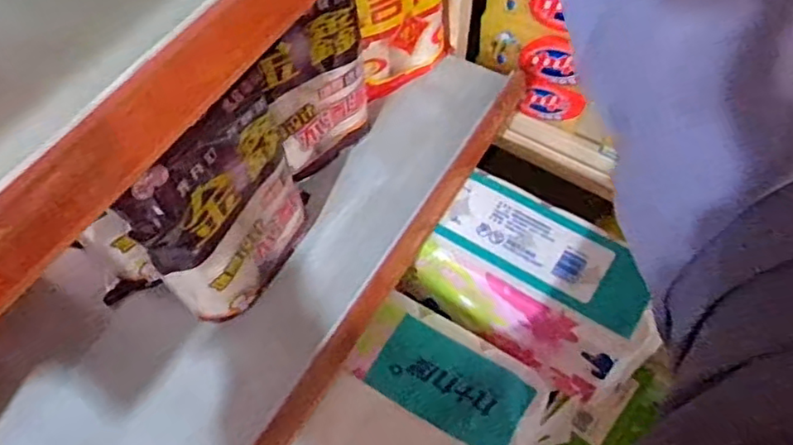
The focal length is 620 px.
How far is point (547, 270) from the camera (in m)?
0.604
